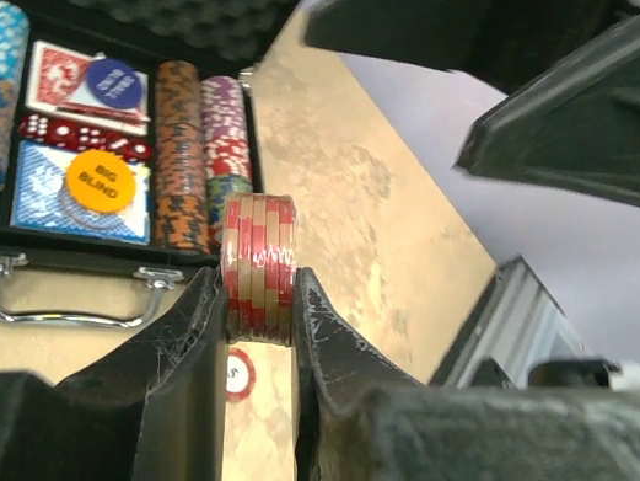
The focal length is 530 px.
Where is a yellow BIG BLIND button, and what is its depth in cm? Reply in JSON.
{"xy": [100, 178], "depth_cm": 37.0}
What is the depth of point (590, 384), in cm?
40.7
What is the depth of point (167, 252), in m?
0.369
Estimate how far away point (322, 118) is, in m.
0.623
